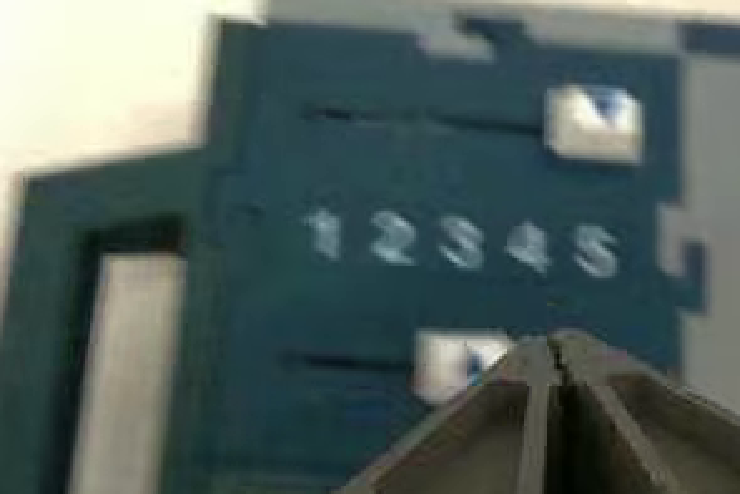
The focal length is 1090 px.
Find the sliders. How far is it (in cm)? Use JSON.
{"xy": [595, 116], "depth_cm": 23.9}
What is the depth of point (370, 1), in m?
0.25
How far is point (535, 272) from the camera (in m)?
0.24
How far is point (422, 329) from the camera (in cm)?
23.3
